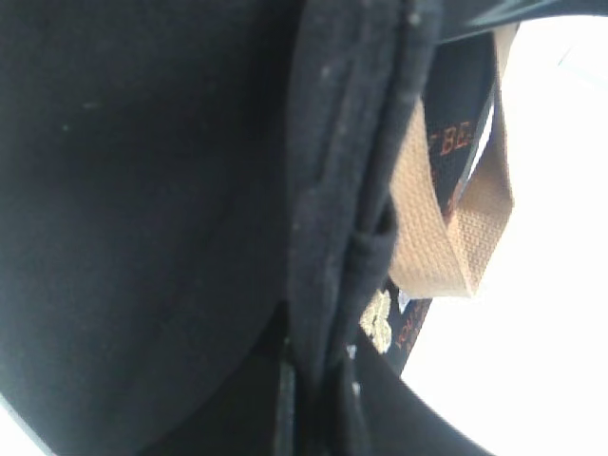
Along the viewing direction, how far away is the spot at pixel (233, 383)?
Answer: 82 mm.
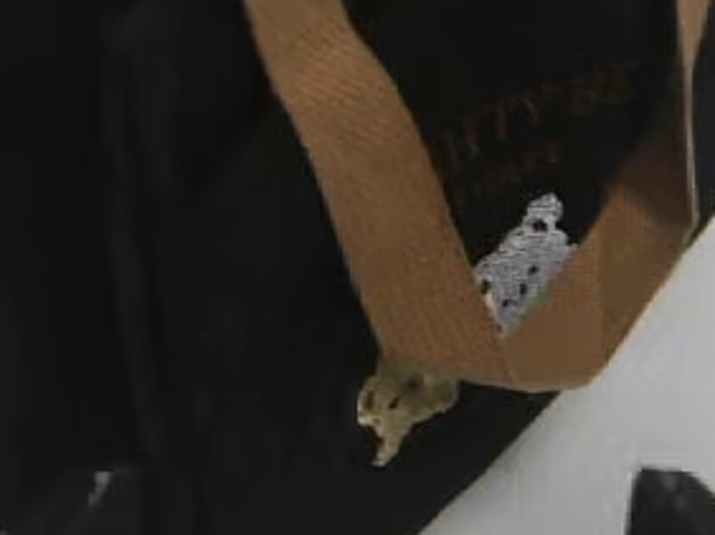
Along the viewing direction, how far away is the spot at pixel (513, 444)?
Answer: 315 mm.
